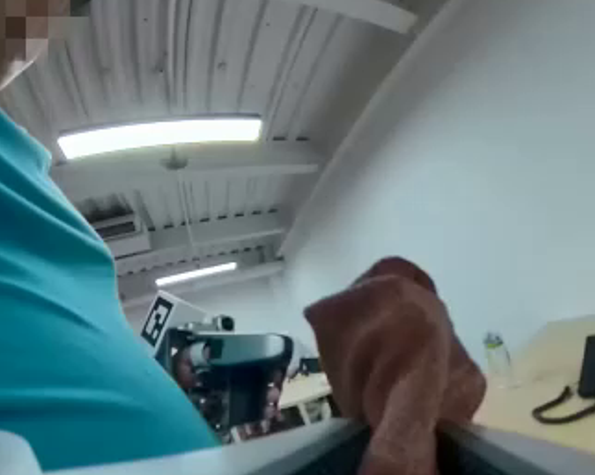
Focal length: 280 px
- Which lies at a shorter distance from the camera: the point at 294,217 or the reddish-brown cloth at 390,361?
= reddish-brown cloth at 390,361
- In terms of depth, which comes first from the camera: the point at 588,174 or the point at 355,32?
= point at 588,174
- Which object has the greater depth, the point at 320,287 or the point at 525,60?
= point at 320,287
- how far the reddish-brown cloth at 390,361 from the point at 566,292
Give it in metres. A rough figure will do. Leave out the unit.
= 1.4
